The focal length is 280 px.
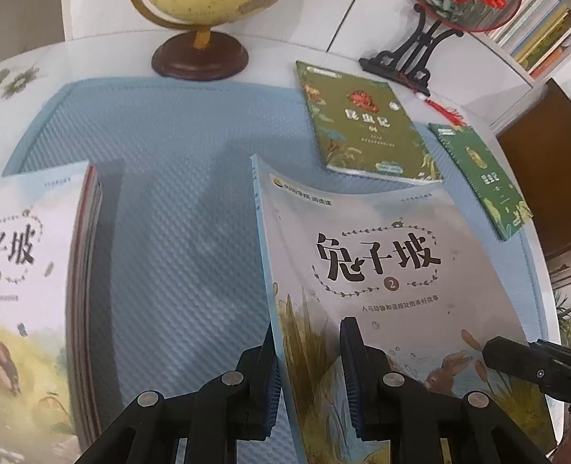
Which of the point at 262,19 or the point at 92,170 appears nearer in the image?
the point at 92,170

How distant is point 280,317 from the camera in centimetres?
10.5

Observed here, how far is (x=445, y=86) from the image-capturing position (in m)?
0.477

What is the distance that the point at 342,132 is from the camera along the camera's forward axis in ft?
1.017

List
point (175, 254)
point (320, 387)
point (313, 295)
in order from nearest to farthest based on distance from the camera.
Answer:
point (320, 387), point (313, 295), point (175, 254)

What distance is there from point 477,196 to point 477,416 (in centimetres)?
40.6

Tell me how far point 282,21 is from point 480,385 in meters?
0.530

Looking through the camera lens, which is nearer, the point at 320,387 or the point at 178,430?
the point at 178,430

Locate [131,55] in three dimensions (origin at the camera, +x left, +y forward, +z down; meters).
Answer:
(0.234, 0.308, -0.263)

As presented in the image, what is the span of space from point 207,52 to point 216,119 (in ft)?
0.453

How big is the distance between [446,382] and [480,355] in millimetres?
28

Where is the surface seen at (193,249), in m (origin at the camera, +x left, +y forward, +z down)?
(0.072, 0.210, 0.013)

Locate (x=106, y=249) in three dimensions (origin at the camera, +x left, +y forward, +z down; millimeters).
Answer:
(142, 188, 11)

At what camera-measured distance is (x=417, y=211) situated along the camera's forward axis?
0.608ft

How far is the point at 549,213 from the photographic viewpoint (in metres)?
0.410

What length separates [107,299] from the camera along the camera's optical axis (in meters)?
0.173

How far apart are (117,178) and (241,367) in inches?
8.31

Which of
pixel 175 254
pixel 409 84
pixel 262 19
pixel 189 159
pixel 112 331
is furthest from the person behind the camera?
pixel 409 84

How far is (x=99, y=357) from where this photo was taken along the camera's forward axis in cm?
15.4

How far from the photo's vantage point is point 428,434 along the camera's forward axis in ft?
0.157

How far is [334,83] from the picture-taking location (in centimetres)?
36.8

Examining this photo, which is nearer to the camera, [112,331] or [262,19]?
[112,331]

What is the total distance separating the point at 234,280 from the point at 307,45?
43.7 centimetres
